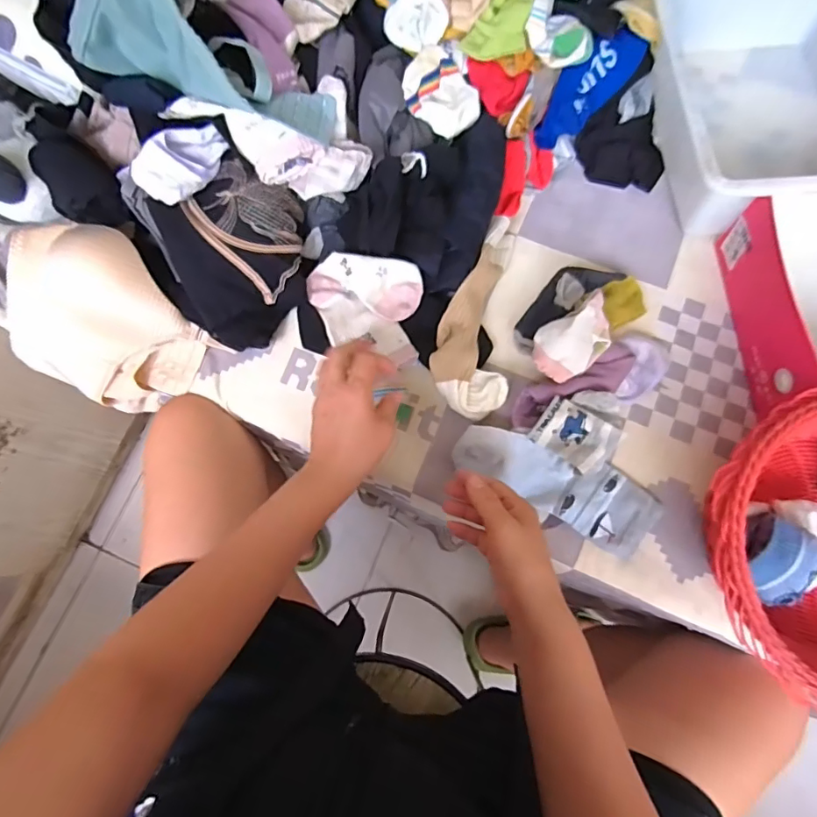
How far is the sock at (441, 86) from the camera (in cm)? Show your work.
Edges: (419, 53), (459, 134)
Physical size ≈ 10.3 cm
Apparent size = √((459 − 419)² + (134 − 53)²) = 90 px
Focal length ≈ 500 px
Depth = focal length × physical size / apparent size = 500 × 10.3 / 90 = 57.2 cm
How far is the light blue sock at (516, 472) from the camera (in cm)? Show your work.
Edges: (462, 434), (561, 496)
Physical size ≈ 12.5 cm
Apparent size = √((561 − 462)² + (496 − 434)²) = 117 px
Depth = focal length × physical size / apparent size = 500 × 12.5 / 117 = 53.4 cm
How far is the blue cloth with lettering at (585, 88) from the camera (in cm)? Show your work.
Edges: (642, 38), (536, 145)
Physical size ≈ 18.4 cm
Apparent size = √((642 − 536)² + (145 − 38)²) = 151 px
Depth = focal length × physical size / apparent size = 500 × 18.4 / 151 = 60.9 cm
